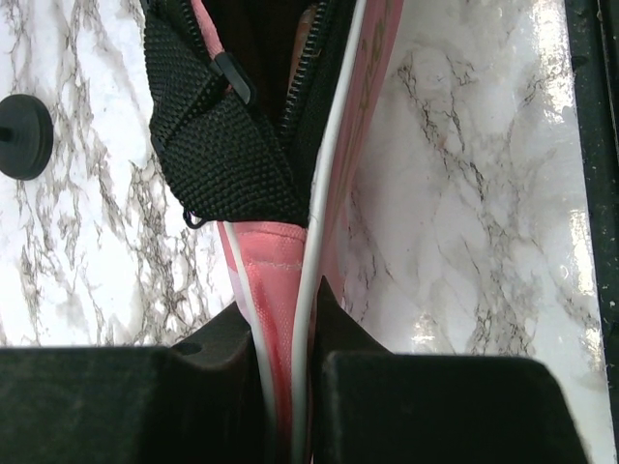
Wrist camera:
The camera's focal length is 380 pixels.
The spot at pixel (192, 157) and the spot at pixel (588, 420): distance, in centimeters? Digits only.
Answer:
32.6
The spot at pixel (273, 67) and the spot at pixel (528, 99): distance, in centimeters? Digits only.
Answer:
25.8
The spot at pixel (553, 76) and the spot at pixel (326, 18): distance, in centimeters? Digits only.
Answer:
25.8
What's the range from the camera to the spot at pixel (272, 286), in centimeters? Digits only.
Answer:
7.5
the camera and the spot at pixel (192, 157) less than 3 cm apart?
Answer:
No
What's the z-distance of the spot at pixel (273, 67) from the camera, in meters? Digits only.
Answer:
0.083
